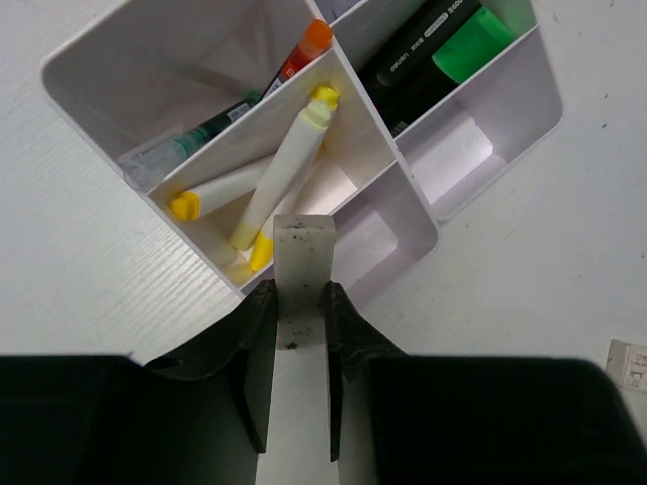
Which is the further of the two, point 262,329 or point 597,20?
point 597,20

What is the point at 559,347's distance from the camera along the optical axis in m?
0.277

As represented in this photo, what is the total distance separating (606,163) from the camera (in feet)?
0.930

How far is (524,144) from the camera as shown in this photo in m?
0.233

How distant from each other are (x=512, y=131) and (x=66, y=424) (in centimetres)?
27.9

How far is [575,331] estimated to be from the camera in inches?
10.96

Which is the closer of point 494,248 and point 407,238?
point 407,238

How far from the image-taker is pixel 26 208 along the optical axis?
0.255m

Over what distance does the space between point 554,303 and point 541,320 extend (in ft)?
0.051

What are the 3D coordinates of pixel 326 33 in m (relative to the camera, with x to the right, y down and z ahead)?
(0.004, -0.080, 0.149)

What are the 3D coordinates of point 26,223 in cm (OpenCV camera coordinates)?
(-18.8, -1.5, 25.5)

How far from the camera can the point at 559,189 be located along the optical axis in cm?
28.0

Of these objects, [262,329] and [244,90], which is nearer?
[262,329]

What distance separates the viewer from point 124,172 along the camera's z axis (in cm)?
14.4

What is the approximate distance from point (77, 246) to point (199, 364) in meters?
0.228

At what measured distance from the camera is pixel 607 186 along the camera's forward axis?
28.3cm

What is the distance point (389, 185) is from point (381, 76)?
0.227 ft

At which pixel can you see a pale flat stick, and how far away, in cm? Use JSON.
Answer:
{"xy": [304, 252], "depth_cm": 13.4}
